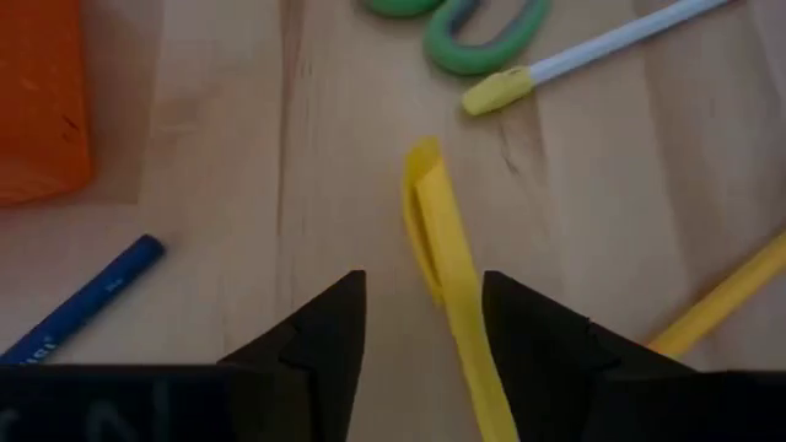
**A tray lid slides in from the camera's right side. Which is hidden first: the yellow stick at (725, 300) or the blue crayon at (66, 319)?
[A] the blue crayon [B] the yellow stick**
[B] the yellow stick

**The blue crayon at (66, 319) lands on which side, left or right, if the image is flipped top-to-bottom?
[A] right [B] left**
[B] left

